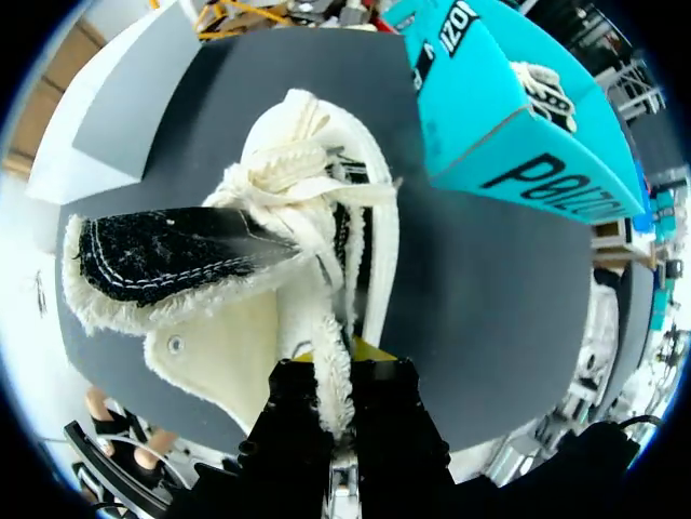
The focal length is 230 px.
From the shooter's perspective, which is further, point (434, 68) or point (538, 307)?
point (538, 307)

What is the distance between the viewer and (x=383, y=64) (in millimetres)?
235

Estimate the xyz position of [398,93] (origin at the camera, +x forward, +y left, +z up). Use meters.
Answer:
(0.235, -0.067, 0.209)

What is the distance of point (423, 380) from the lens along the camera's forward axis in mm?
223

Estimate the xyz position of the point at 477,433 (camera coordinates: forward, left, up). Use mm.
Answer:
(227, -200, -271)

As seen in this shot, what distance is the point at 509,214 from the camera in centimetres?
23.7

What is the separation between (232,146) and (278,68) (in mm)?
138

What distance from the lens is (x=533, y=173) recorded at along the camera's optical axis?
0.144 metres

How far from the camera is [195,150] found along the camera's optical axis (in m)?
0.215

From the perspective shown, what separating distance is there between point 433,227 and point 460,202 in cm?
4.8

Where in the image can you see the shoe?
(303, 216)

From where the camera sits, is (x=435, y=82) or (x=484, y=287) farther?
(x=484, y=287)

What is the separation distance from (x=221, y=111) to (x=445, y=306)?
36.0 centimetres

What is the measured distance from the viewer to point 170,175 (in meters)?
0.212

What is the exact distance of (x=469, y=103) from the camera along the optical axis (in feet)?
0.431

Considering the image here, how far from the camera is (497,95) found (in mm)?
97

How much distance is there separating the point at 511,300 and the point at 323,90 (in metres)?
0.355
